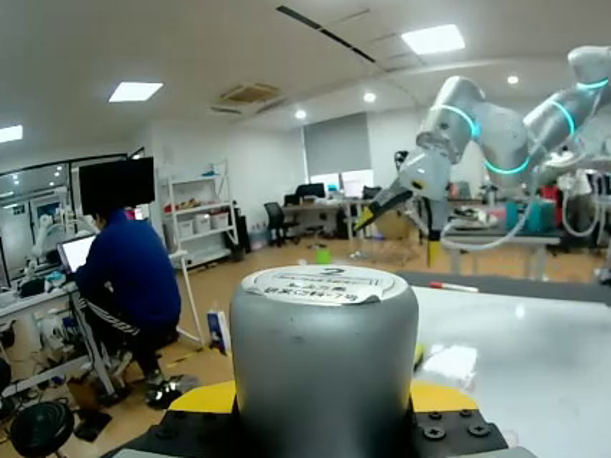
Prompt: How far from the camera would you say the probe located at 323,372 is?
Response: Approx. 0.2 feet.

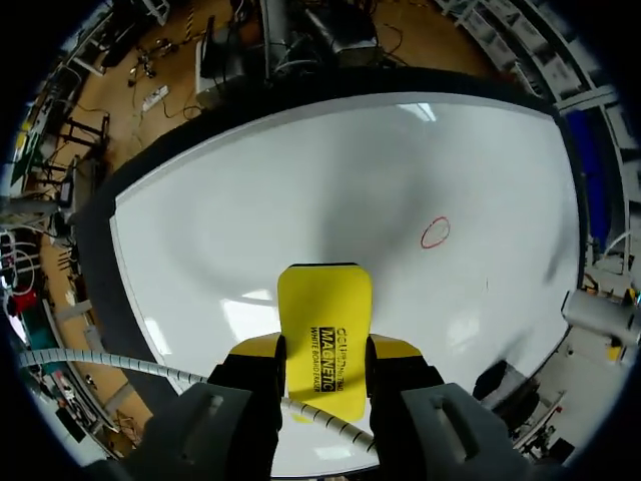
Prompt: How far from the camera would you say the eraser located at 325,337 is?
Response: Approx. 0.3 feet.

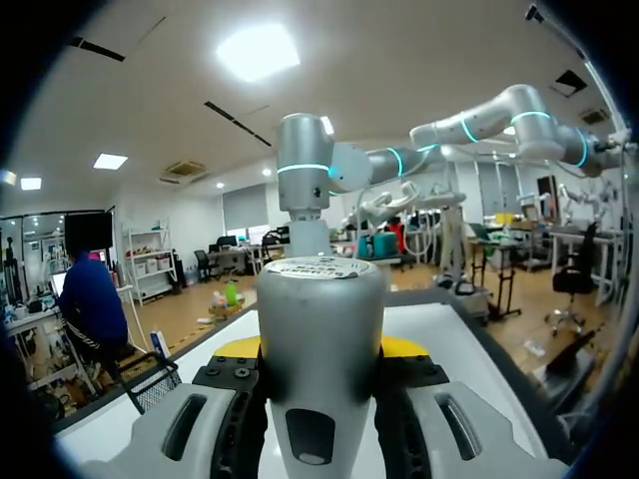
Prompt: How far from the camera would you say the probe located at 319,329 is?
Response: Approx. 0.2 feet.

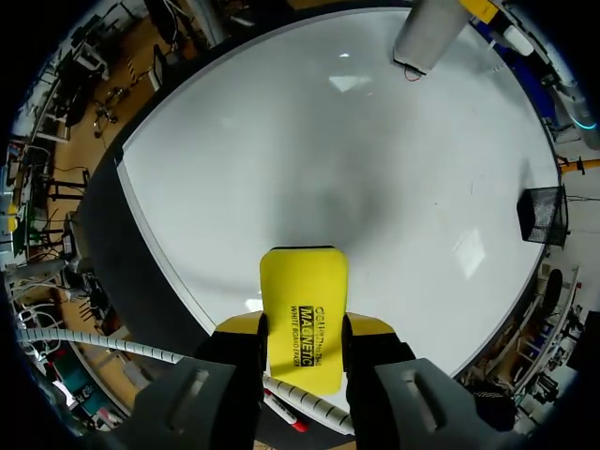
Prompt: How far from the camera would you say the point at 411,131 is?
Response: Approx. 0.6 feet.

